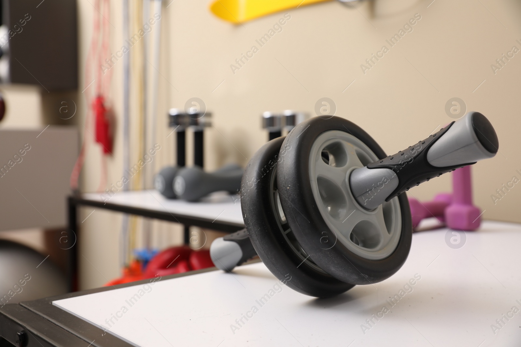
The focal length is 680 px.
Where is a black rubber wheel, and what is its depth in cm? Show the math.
Location: (311, 213)
Edges: (293, 130), (371, 282)
Size in the image = √((371 − 293)² + (282 − 130)²) = 171 px
Actual size ≈ 15.0 cm
Distance from the camera = focal length × actual size / size in the image = 680 × 15.0 / 171 = 59.6 cm
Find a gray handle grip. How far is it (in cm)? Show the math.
Location: (425, 161)
Edges: (353, 194), (493, 128)
Size in the image = √((493 − 353)² + (194 − 128)²) = 155 px
Actual size ≈ 13.3 cm
Distance from the camera = focal length × actual size / size in the image = 680 × 13.3 / 155 = 58.3 cm
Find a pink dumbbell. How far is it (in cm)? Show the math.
Location: (450, 205)
Edges: (412, 219), (471, 197)
Size in the image = √((471 − 412)² + (219 − 197)²) = 63 px
Actual size ≈ 9.0 cm
Distance from the camera = focal length × actual size / size in the image = 680 × 9.0 / 63 = 97.1 cm
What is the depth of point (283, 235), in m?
0.621
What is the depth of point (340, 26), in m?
1.256
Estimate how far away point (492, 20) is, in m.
1.021
